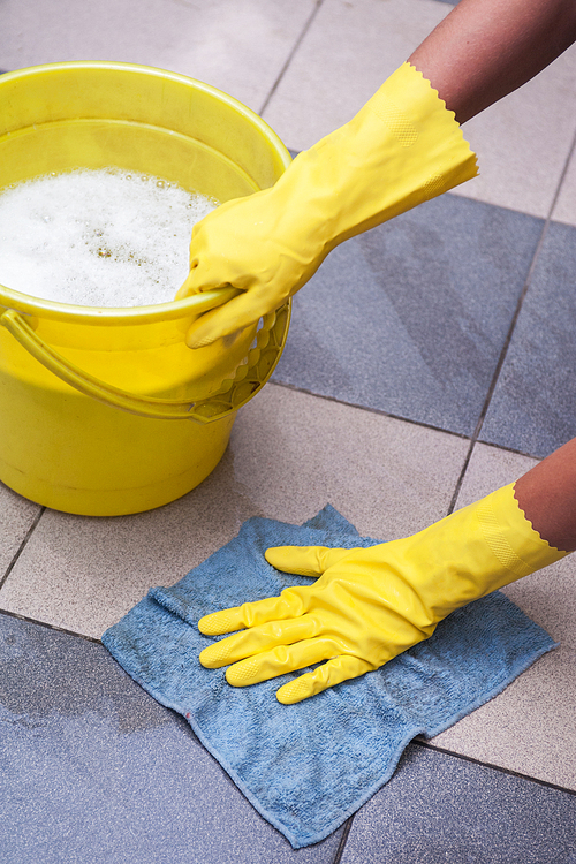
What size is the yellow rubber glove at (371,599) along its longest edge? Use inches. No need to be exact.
11 in
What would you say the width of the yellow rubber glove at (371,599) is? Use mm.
90 mm
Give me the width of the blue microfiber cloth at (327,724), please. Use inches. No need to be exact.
12 in
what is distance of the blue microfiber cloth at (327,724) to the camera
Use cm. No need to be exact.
95 cm
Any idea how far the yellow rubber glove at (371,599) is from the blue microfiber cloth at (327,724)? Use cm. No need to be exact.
10 cm
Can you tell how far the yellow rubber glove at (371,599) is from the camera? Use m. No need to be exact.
0.97 m
